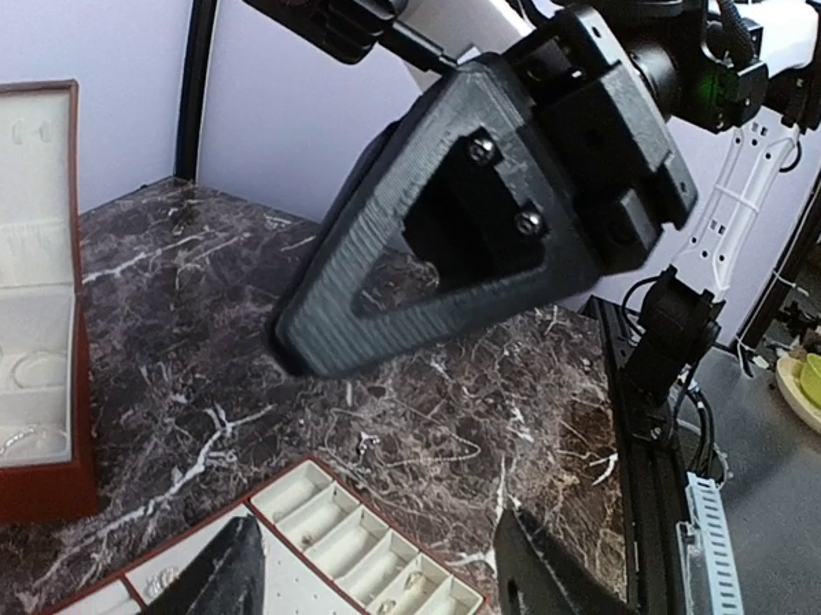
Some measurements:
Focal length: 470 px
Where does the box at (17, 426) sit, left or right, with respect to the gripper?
left
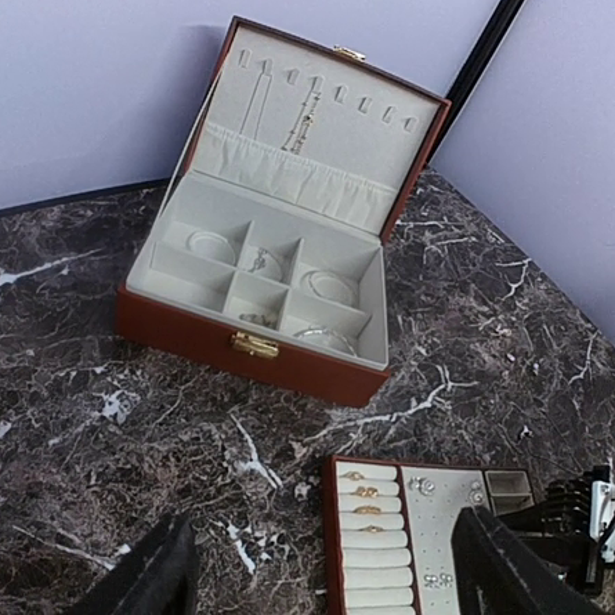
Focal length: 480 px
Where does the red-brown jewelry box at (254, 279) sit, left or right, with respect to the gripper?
left
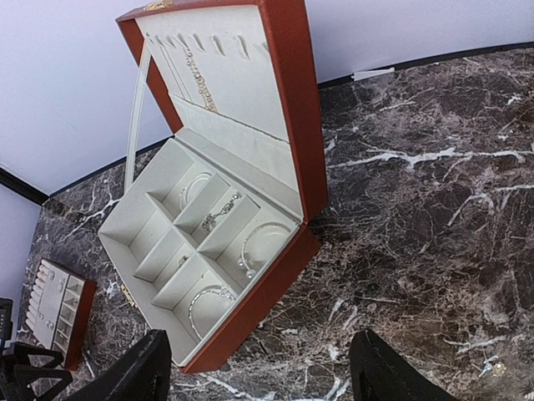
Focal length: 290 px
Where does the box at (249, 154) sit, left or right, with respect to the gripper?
left
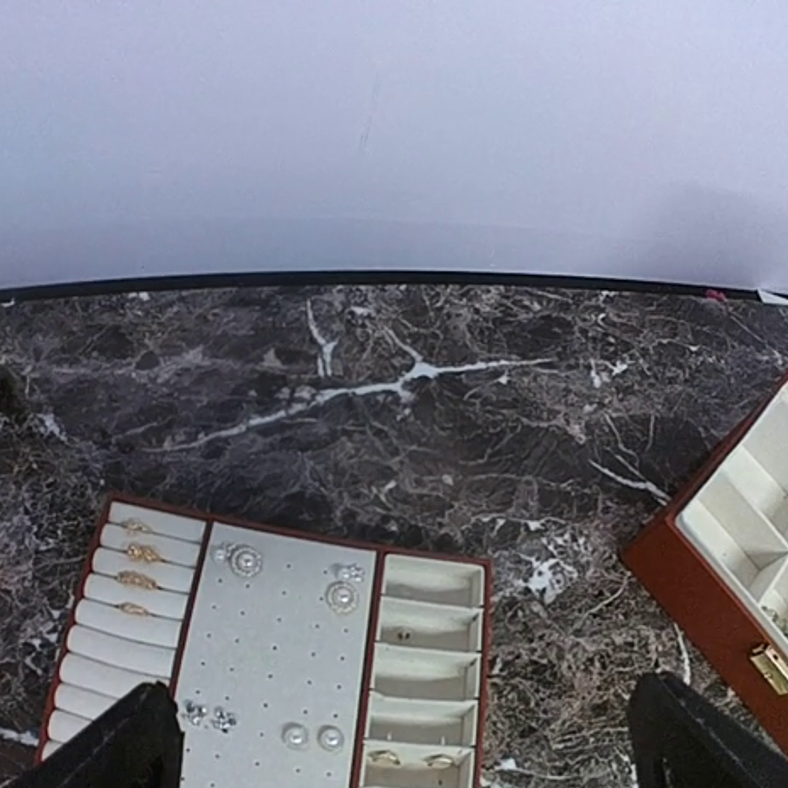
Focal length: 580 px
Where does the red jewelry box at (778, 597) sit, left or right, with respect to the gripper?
right
